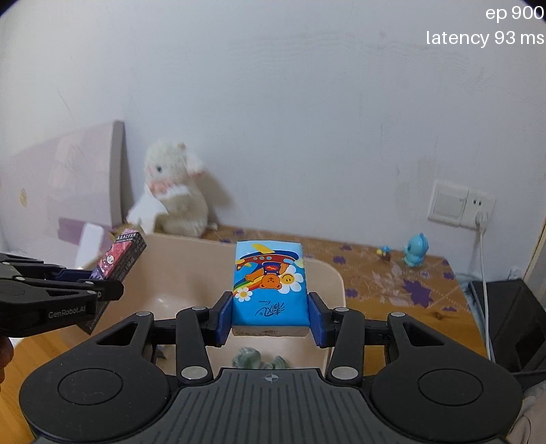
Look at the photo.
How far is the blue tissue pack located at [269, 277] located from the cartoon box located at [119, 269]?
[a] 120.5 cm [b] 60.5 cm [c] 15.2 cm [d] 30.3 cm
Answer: c
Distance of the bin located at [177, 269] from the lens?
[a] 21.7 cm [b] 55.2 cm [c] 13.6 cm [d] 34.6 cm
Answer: d
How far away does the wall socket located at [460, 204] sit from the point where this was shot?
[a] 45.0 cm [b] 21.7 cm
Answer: a
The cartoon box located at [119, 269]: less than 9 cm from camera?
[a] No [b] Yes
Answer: a
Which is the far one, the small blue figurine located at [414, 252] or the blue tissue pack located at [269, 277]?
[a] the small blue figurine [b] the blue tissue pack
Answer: a
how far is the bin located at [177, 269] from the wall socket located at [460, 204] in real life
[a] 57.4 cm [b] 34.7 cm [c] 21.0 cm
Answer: a
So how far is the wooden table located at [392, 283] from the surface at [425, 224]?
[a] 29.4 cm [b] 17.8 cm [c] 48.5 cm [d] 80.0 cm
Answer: b
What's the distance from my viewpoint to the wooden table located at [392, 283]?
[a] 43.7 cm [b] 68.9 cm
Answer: a
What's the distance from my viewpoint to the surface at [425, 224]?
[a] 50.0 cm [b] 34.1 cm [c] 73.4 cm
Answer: a
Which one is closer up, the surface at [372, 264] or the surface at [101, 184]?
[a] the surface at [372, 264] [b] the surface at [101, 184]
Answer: a
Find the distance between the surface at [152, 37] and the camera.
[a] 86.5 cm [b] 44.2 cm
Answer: b
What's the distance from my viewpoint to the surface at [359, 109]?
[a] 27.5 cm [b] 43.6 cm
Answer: b
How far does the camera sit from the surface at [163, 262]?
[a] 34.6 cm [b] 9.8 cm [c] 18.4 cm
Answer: a
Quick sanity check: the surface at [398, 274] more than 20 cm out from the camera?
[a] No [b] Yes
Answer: b
